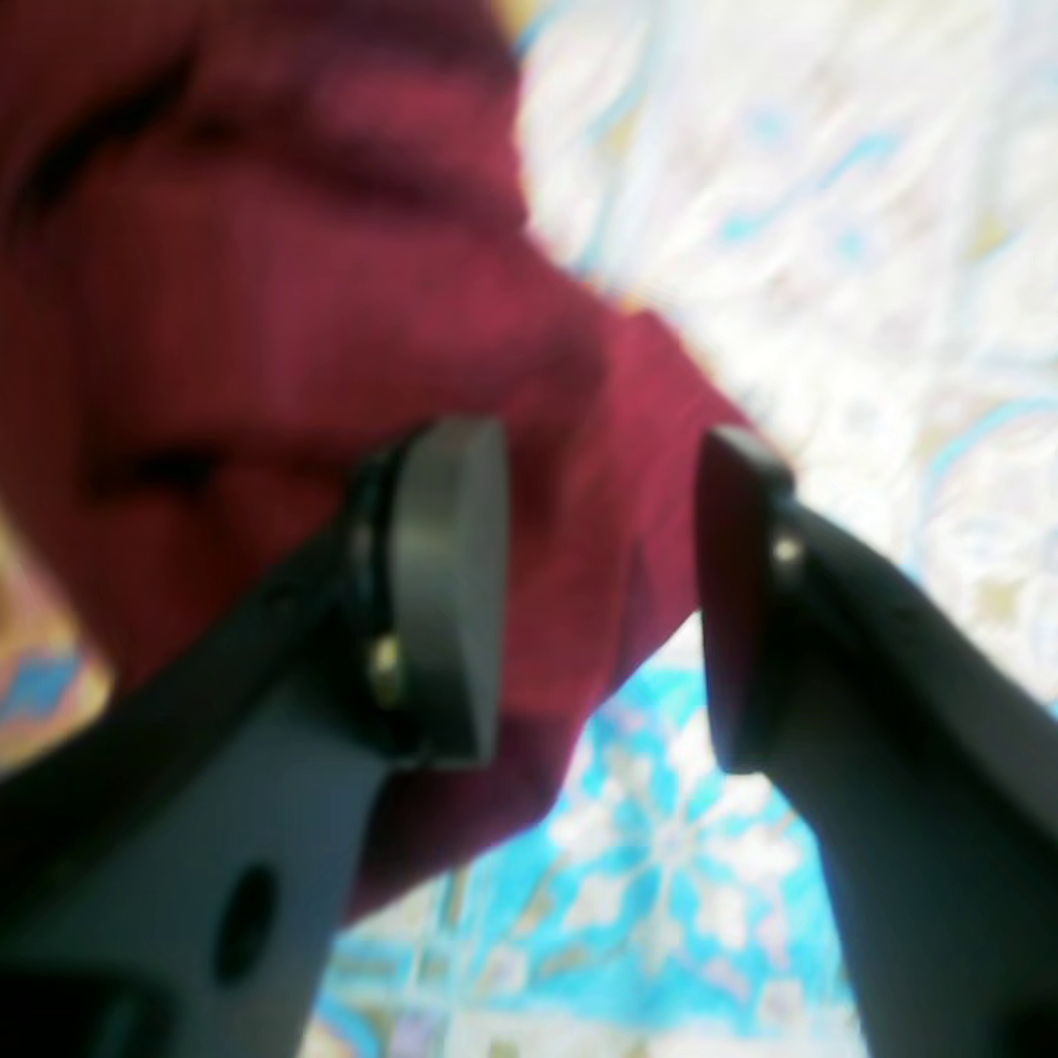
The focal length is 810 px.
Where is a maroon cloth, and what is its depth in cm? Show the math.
Pixel: (196, 252)
Opposite edges: (42, 558), (528, 238)
Size in the image = √((528 − 42)² + (558 − 238)²) = 582 px
Real size ≈ 14.8 cm
Distance = focal length × real size ÷ size in the image = 810 × 14.8 ÷ 582 = 20.6 cm
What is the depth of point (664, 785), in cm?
21.2
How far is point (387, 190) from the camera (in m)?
0.21
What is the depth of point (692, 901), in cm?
20.9
